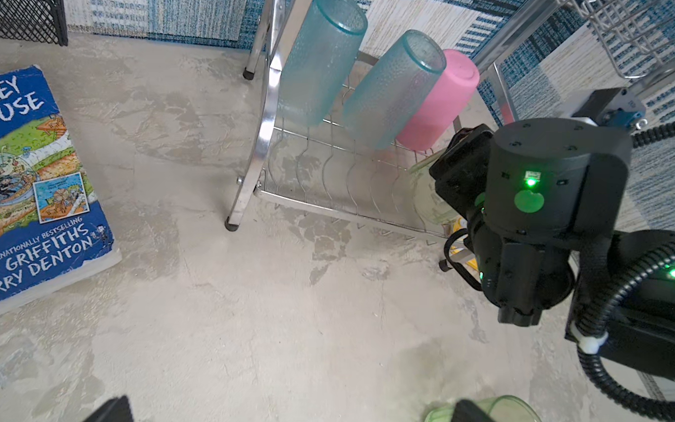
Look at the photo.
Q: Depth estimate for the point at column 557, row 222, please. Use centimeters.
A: 23 cm.
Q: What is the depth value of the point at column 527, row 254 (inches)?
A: 10 in.
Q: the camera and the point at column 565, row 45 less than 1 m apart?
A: Yes.
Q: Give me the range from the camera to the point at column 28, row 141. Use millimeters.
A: 267 mm.
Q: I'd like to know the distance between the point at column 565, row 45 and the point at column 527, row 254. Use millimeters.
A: 633 mm.
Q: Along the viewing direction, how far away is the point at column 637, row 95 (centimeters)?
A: 34 cm.
